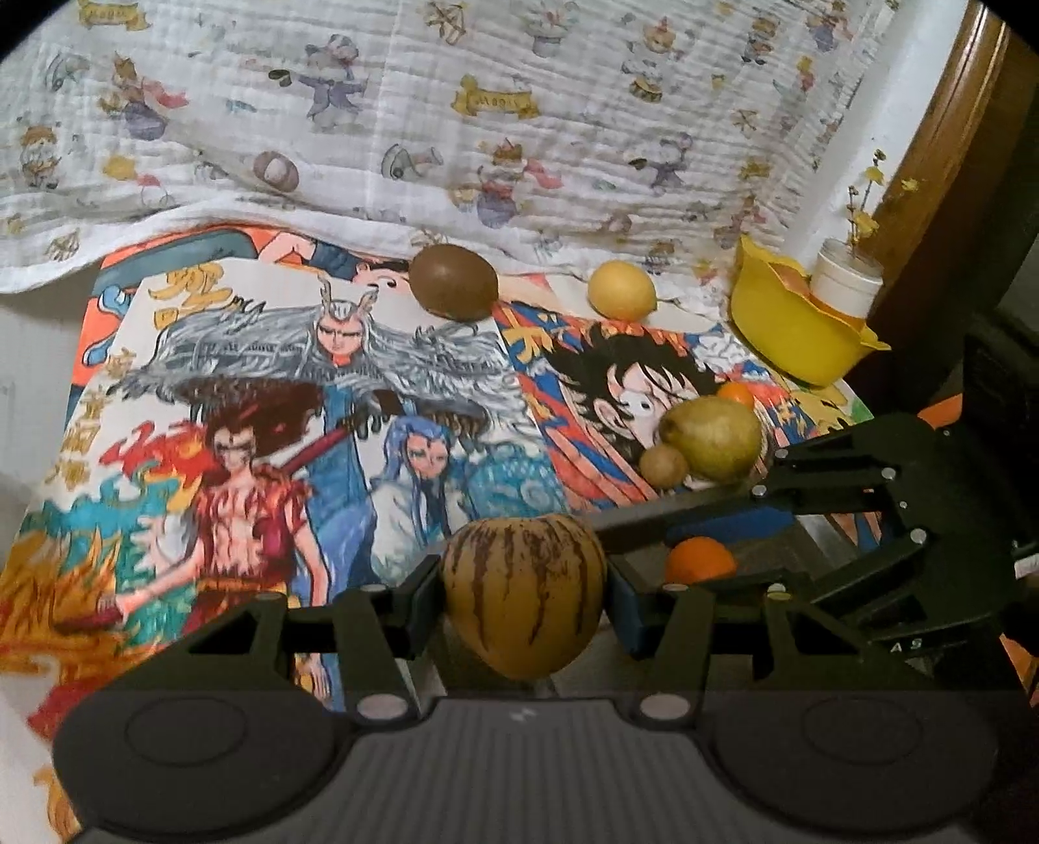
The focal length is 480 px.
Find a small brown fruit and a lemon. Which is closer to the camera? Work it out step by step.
Small brown fruit: at (663, 465), depth ~ 27.1 cm
Lemon: at (622, 289), depth ~ 39.9 cm
Depths: 27.1 < 39.9
Closer: small brown fruit
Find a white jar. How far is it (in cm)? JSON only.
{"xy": [848, 275], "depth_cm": 40.2}
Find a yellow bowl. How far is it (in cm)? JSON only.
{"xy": [789, 324], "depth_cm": 44.5}
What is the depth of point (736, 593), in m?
0.166
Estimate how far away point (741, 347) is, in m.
0.430
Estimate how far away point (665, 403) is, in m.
0.350
